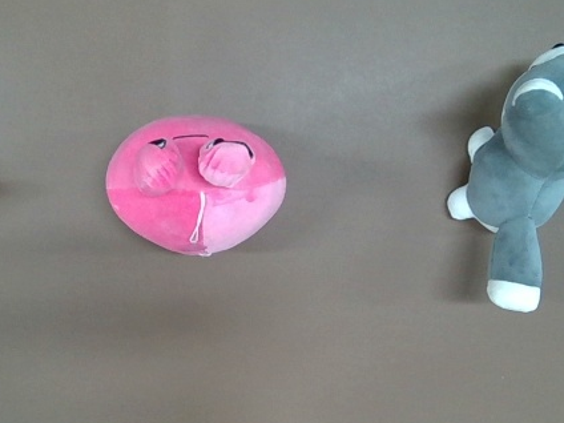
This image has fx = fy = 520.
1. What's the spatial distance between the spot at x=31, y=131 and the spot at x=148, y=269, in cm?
21.9cm
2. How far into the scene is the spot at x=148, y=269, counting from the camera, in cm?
63.9cm
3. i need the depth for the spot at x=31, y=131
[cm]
61.1cm
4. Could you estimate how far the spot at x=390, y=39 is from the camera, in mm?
618mm
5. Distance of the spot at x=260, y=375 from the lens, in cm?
66.4cm
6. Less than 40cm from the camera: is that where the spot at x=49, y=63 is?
nope
